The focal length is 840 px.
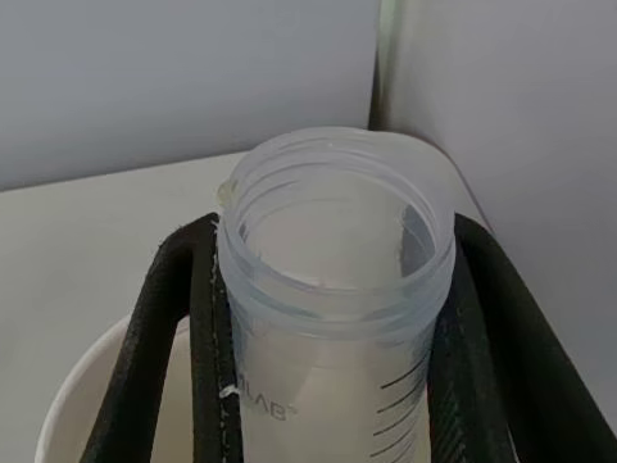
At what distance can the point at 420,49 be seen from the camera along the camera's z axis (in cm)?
31.6

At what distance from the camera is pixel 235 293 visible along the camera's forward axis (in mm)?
110

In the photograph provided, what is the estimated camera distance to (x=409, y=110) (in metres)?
0.335

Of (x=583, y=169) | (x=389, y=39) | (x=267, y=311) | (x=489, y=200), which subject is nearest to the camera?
(x=267, y=311)

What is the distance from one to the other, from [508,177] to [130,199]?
0.133 metres

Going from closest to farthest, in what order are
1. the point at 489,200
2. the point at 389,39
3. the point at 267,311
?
the point at 267,311, the point at 489,200, the point at 389,39

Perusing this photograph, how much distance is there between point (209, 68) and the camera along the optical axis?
31.2cm

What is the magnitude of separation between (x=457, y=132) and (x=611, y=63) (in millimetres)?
98

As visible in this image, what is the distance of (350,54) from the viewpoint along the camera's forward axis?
0.326 metres

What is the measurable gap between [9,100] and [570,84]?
0.622ft

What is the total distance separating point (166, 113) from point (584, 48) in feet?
0.532

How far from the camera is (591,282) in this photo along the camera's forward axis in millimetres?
229

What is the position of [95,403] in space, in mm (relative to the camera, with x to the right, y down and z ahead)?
(-39, 31, 149)

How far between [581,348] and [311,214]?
14.7cm

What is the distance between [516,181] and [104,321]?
13.7 cm

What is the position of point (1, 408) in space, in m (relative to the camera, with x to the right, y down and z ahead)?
(-0.092, 0.053, 0.243)

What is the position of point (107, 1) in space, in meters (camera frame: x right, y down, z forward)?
(-0.068, -0.077, 0.281)

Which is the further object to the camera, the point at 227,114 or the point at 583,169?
the point at 227,114

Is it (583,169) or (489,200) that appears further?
(489,200)

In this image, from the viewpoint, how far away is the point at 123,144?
1.065 ft

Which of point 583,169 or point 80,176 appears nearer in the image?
point 583,169

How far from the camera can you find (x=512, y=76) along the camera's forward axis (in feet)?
0.829

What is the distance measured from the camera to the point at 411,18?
0.315 metres
